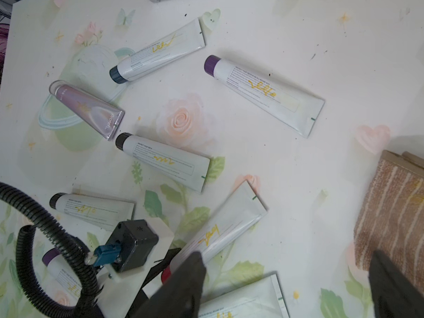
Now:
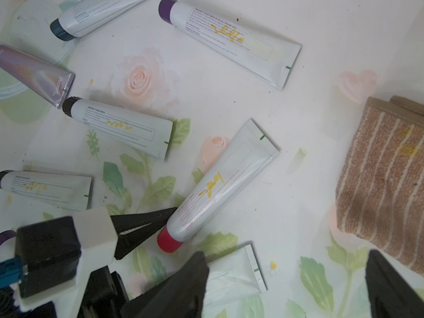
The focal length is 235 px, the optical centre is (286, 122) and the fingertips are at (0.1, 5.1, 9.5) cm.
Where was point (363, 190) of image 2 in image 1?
[378, 232]
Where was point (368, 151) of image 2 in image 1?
[383, 198]
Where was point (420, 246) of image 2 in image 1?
out of view
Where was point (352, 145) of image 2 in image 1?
[369, 191]
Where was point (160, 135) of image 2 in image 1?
[198, 170]
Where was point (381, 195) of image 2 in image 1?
[394, 237]
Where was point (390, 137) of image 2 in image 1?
[402, 188]
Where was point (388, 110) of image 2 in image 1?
[400, 165]
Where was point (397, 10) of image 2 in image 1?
[407, 76]
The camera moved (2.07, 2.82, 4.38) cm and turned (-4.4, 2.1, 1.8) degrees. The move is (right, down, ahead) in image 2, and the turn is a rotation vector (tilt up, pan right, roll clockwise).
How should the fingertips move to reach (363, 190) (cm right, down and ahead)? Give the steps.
Match in image 1: (378, 232)
Lens distortion: small, but non-square pixels can throw off triangulation
Estimated depth: about 22.1 cm
Right of the camera: about 7.2 cm
Down from the camera: about 5.9 cm
From the fingertips = (right, down, depth) - fingertips = (7.2, 5.9, 22.1) - (0.1, 5.1, 9.5) = (7.1, 0.8, 12.6) cm
Would closing now pinch that exact spot? no
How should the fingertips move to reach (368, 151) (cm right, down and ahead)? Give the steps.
Match in image 1: (383, 198)
Lens distortion: small, but non-square pixels can throw off triangulation
Estimated depth: about 21.8 cm
Right of the camera: about 7.6 cm
Down from the camera: about 2.5 cm
From the fingertips = (right, down, depth) - fingertips = (7.6, 2.5, 21.8) - (0.1, 5.1, 9.5) = (7.5, -2.6, 12.3) cm
Would closing now pinch that exact spot? no
